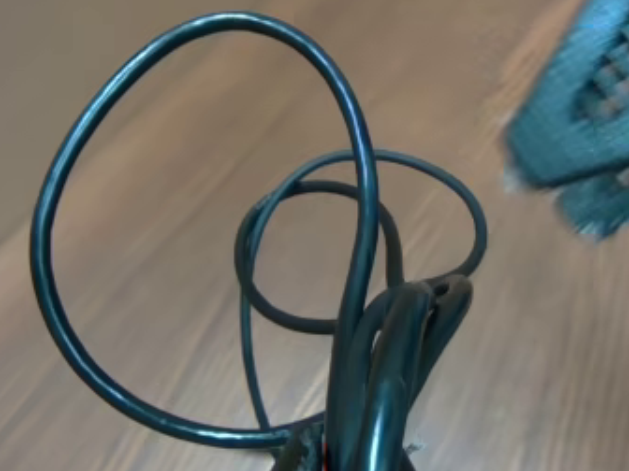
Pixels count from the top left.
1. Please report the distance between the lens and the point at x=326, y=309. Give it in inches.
21.0 inches
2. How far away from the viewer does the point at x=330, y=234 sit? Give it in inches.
23.0 inches
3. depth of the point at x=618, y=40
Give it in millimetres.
114 millimetres
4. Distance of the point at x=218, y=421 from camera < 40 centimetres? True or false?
false
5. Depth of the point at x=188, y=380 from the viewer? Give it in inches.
20.1 inches
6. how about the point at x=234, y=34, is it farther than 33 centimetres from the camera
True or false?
true
